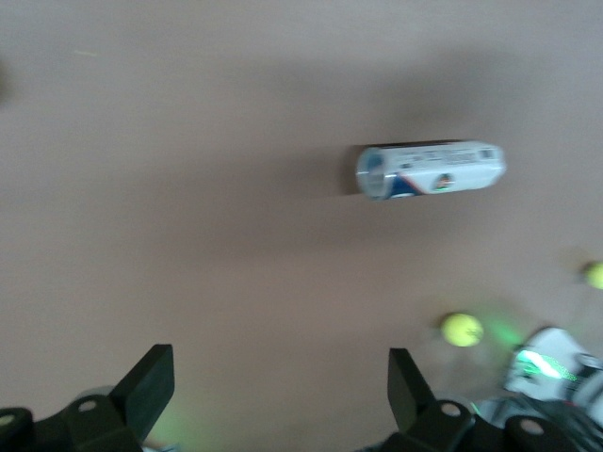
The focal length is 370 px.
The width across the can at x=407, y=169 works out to 76 mm.
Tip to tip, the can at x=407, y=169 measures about 230 mm.
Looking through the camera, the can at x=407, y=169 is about 492 mm away.
